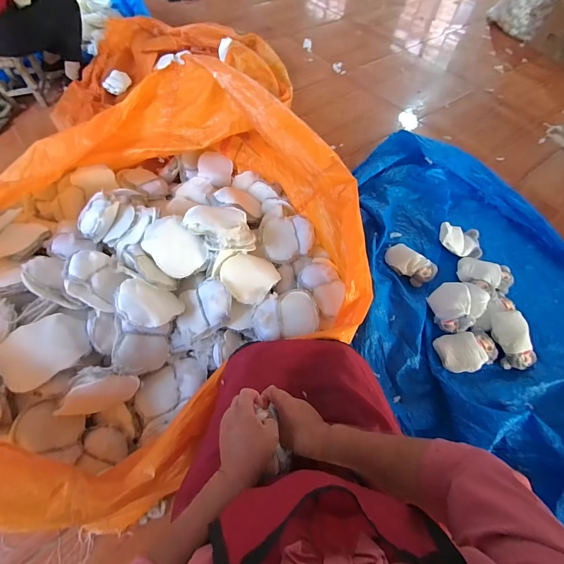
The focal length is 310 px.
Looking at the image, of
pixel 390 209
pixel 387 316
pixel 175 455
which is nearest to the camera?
pixel 175 455

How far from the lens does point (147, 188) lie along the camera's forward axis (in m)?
1.141

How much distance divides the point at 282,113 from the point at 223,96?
11.27 inches

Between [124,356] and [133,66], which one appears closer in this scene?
[124,356]

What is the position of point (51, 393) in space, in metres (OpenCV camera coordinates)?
(-0.522, 0.249, 0.705)

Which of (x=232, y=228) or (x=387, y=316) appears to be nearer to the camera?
(x=232, y=228)

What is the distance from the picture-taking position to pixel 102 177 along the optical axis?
3.553ft

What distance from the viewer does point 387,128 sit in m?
1.746

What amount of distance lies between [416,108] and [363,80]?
0.356m

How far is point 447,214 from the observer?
1.285m

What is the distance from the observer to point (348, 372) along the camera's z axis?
652 mm

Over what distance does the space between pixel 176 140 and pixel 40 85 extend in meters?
1.115

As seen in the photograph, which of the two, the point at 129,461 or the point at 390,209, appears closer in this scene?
the point at 129,461

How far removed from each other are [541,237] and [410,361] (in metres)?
0.786

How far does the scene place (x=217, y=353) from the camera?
0.826 metres

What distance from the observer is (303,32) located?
1926 millimetres

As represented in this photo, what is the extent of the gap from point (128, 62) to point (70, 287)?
1.727 metres

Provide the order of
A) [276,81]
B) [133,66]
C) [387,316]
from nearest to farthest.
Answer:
[387,316] < [276,81] < [133,66]

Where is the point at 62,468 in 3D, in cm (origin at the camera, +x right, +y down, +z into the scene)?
(-39.7, 33.5, 57.3)

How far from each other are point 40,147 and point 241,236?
0.758 m

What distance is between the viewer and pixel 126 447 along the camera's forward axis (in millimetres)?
806

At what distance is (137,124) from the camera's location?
3.406 ft

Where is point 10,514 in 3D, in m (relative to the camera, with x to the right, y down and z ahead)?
(-0.426, 0.361, 0.500)
